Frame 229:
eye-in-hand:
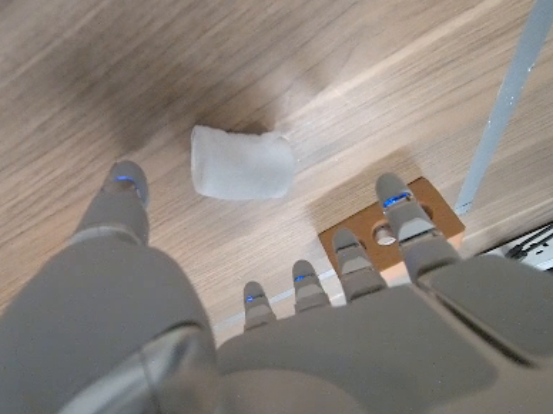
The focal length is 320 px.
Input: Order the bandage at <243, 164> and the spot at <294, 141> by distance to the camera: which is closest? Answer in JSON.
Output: {"result": "bandage at <243, 164>"}
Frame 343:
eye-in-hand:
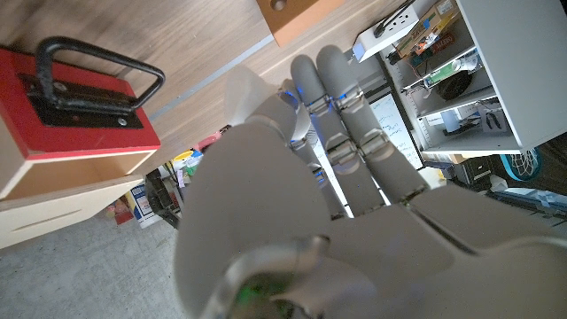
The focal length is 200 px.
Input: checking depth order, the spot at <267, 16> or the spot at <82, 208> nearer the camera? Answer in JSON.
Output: {"result": "spot at <267, 16>"}
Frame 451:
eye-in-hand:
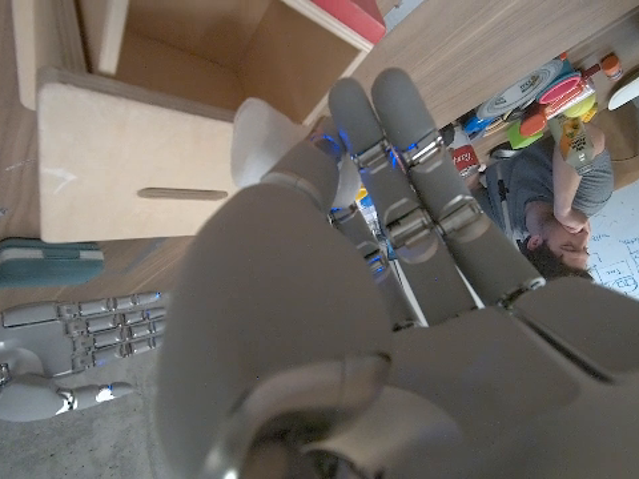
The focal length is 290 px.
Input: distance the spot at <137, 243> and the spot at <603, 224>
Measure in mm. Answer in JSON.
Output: {"result_mm": 1995}
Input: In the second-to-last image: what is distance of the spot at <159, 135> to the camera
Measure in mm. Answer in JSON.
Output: {"result_mm": 450}
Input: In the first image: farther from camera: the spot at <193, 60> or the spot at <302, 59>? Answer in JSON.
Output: {"result": "spot at <302, 59>"}
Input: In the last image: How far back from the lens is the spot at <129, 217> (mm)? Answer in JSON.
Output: {"result_mm": 212}
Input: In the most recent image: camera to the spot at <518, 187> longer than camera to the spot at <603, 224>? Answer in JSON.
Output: {"result": false}
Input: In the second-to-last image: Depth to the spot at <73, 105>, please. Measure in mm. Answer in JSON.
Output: {"result_mm": 177}
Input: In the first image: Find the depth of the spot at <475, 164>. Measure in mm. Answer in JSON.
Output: {"result_mm": 315}
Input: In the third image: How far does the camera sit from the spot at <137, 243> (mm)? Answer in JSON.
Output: {"result_mm": 543}
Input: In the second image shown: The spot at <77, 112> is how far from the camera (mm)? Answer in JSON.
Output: {"result_mm": 182}
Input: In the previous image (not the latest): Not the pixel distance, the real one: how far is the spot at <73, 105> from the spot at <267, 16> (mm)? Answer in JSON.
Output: {"result_mm": 210}
